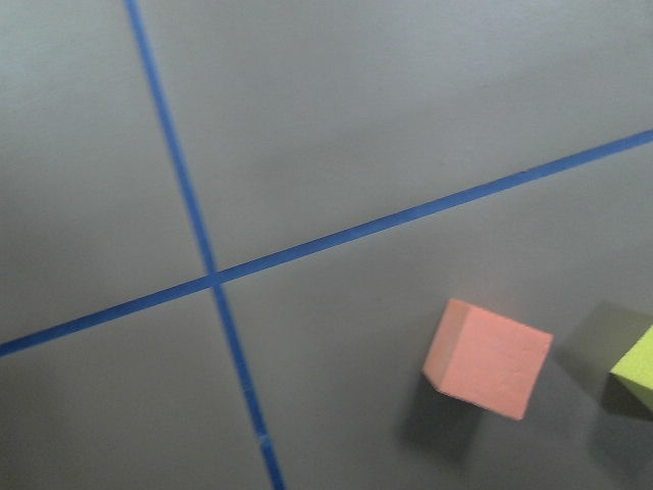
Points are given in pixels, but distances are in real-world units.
Between pixel x=297, y=347 and pixel x=101, y=468, the distance is 187 mm.
The camera is separated from pixel x=626, y=346 by 381 mm.
The z-distance from the camera to pixel x=92, y=448 is 386 mm.
The Euclidean distance from pixel x=81, y=376 to pixel x=626, y=346 measures 444 mm.
From where the picture was taken, pixel x=297, y=347 is about 387 mm away.
A string stretched from pixel x=92, y=448 to pixel x=325, y=63 would measure 370 mm.
The distance between the lens and pixel x=325, y=63 is 394 mm.
From the viewpoint of this photo, pixel x=587, y=374 is 381 mm away.
